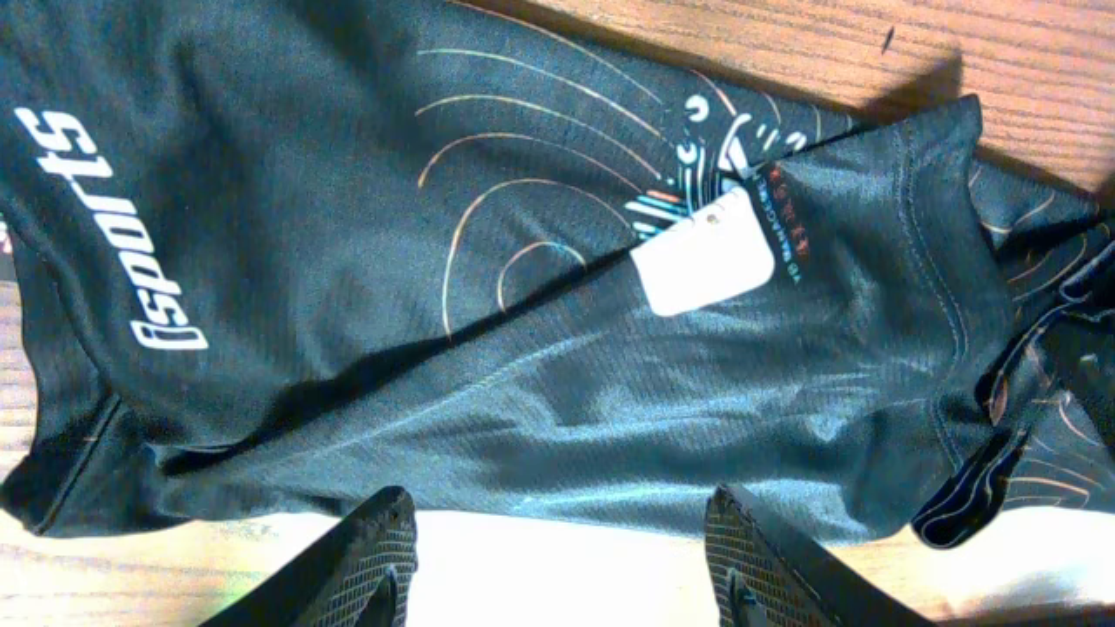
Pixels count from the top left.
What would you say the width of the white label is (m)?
0.024 m
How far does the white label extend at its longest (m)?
0.036 m
